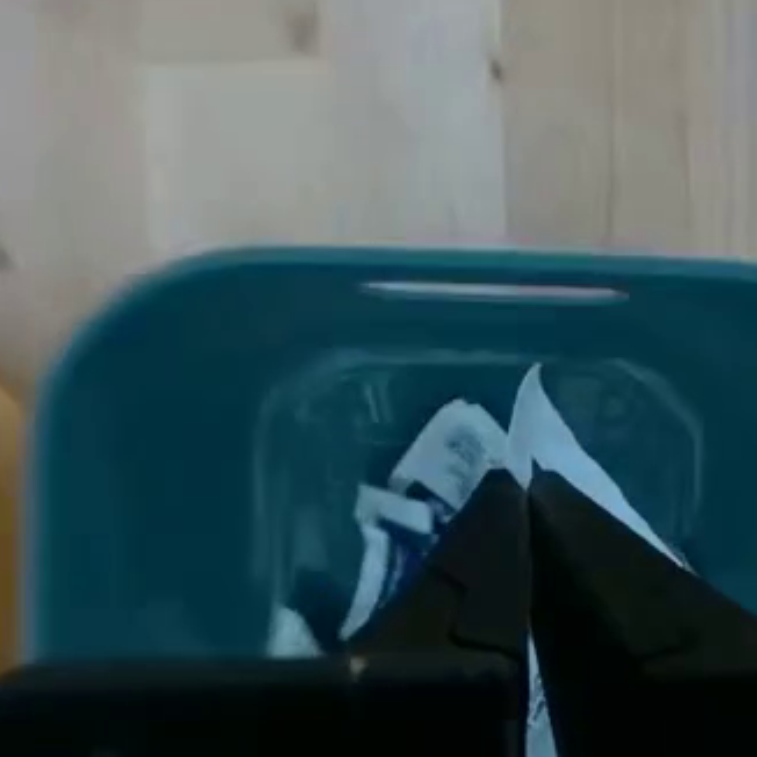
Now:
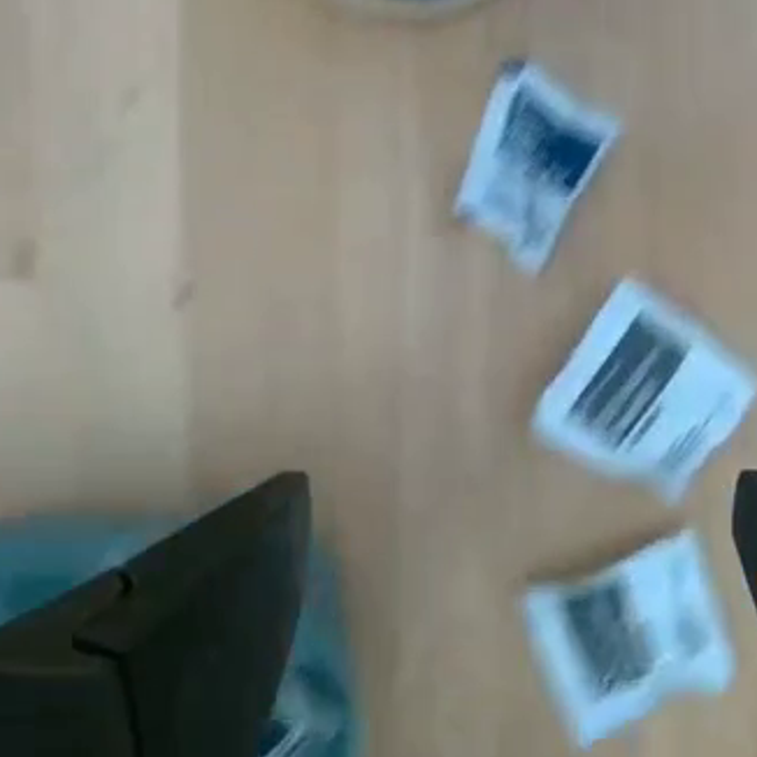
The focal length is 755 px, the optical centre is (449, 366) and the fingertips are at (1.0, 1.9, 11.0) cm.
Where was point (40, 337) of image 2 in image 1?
[322, 122]
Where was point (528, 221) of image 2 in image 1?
out of view
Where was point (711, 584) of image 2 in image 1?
out of view
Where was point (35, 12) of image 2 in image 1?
out of view
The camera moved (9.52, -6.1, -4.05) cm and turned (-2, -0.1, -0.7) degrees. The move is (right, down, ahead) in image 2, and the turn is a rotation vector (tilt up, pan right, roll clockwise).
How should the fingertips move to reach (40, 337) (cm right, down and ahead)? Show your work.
In image 1: (322, 122)
Lens distortion: small
Without the rotation = (322, 122) rotated by (2, 0.1, 0.7) degrees = (325, 91)
Disparity in x = 325 - 40 = 285 px
Pixels from centre = 325 - 449 = -124 px
Depth = (focal length · move right - pixels from centre · move ahead) / disparity = (755 · 9.52 - (-124) · (-4.05)) / 285 = (7187.6 - 502.2) / 285 = 6685.4 / 285 = 23.5 cm
Right of the camera ≈ -12.9 cm
Down from the camera ≈ -0.9 cm
Offset = (right, down, depth) - fingertips = (-12.9, -0.9, 23.5) - (1.0, 1.9, 11.0) = (-13.9, -2.8, 12.5) cm
Between the fingers? no
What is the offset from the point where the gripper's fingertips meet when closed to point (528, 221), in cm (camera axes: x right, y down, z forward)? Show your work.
In image 1: out of view, so can't triangulate
Depth ≈ 22.1 cm
Right of the camera = (x - centre x) · depth / focal length = (528 - 449) · 22.1 / 755 = 2.3 cm
Down from the camera = (y - centre y) · depth / focal length = (221 - 366) · 22.1 / 755 = -4.2 cm
Offset = (right, down, depth) - fingertips = (2.3, -4.2, 22.1) - (1.0, 1.9, 11.0) = (1.3, -6.1, 11.1) cm
Between the fingers? no
